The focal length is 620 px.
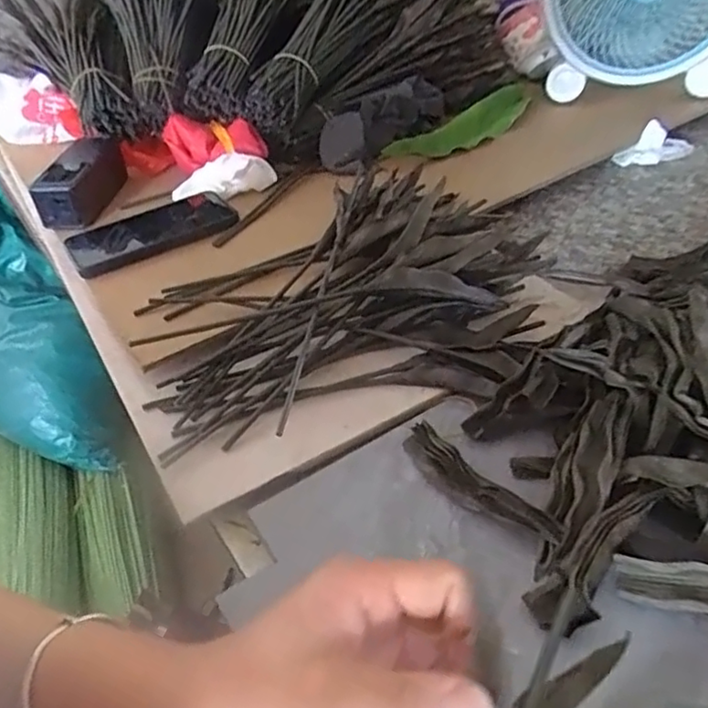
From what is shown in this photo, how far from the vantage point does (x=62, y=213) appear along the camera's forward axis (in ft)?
2.07

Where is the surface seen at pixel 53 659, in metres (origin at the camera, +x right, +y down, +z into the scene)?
(-0.141, 0.143, 0.273)

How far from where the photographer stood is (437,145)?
0.68 metres

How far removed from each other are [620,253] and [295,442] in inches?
13.33

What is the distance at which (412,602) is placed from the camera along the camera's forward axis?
240 millimetres

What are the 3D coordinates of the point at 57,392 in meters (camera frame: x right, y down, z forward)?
(-0.529, 0.069, 1.056)

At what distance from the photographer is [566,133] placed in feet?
2.35

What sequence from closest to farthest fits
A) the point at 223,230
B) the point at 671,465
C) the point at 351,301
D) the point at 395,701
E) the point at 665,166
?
the point at 395,701 < the point at 671,465 < the point at 351,301 < the point at 223,230 < the point at 665,166

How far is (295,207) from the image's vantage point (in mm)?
715

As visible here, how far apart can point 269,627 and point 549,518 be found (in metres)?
0.19

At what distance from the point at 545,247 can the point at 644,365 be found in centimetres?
21.8

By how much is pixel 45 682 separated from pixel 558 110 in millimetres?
766

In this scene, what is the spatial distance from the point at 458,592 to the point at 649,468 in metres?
0.16

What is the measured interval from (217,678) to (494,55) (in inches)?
29.87

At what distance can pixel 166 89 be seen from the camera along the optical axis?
2.318ft

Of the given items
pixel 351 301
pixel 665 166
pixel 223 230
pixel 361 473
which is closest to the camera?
pixel 361 473

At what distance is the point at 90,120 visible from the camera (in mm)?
689

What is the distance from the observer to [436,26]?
0.71 meters

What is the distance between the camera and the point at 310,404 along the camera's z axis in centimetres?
44.2

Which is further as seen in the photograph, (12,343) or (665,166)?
(12,343)

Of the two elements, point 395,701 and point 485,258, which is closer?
point 395,701

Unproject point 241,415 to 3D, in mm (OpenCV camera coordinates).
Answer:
(-82, 45, 440)

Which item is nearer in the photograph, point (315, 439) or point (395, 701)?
point (395, 701)
